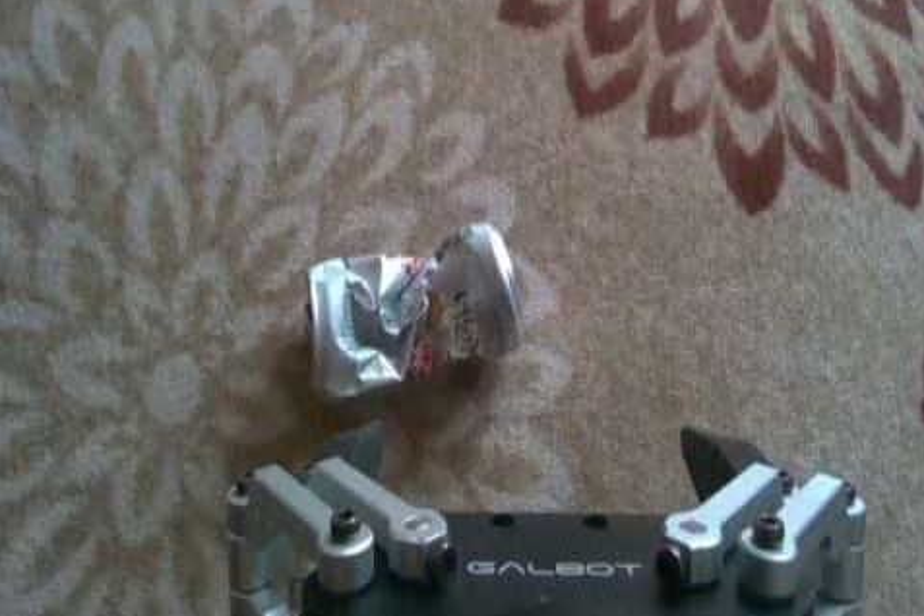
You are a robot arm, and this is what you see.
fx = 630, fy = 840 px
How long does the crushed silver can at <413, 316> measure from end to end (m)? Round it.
Looks like 0.10 m.

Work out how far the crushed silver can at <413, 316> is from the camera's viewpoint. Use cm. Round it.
It's about 33 cm away.

